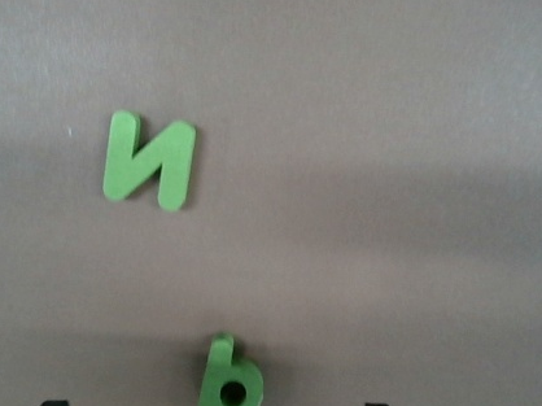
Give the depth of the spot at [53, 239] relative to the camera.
approx. 191 millimetres

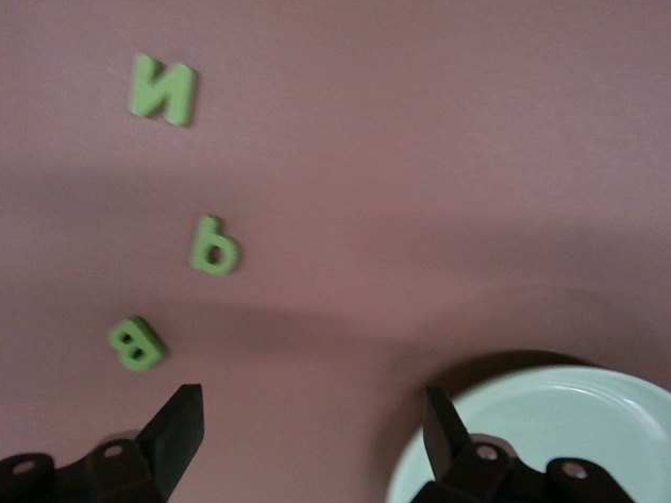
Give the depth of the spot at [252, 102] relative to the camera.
approx. 227 millimetres

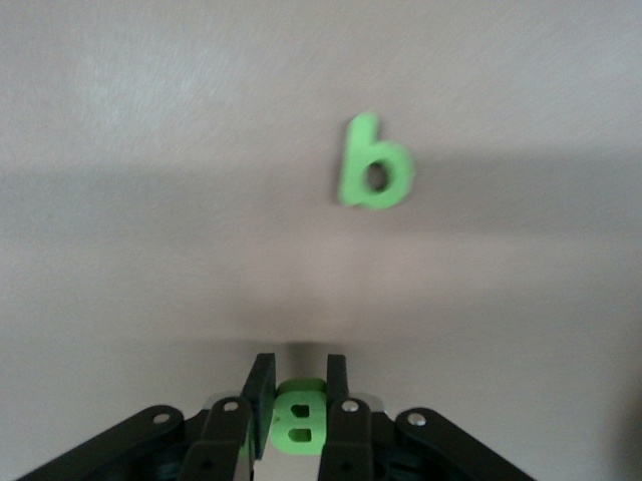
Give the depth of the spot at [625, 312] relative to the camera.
approx. 156 millimetres

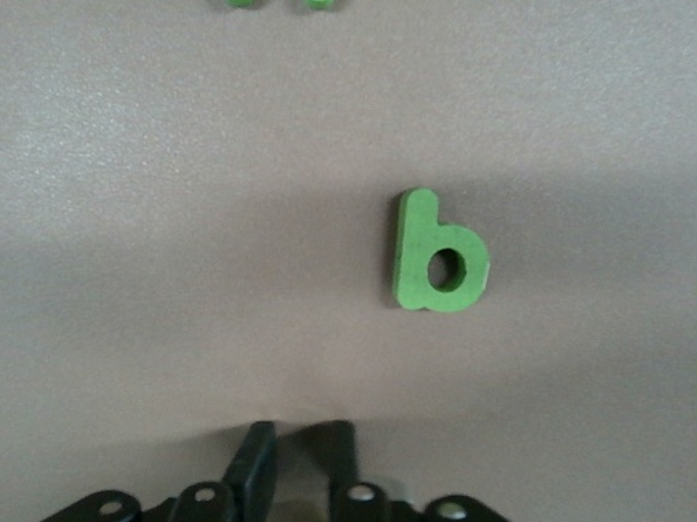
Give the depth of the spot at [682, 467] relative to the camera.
approx. 164 millimetres

